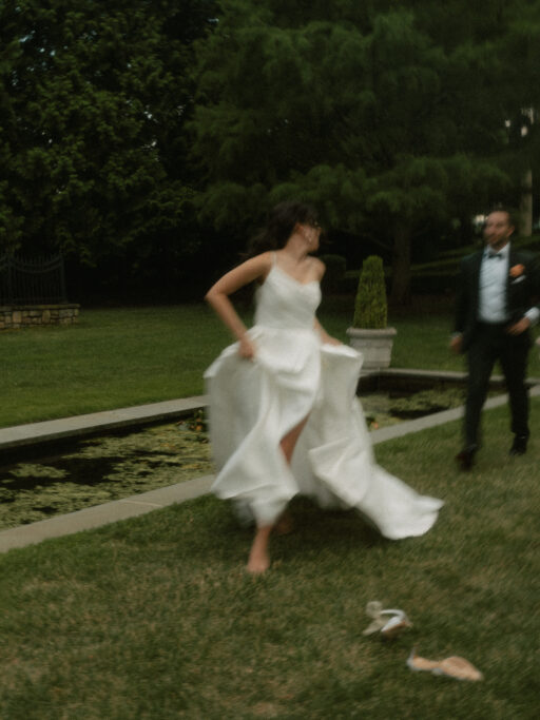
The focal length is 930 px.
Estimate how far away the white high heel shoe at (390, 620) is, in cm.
379.3
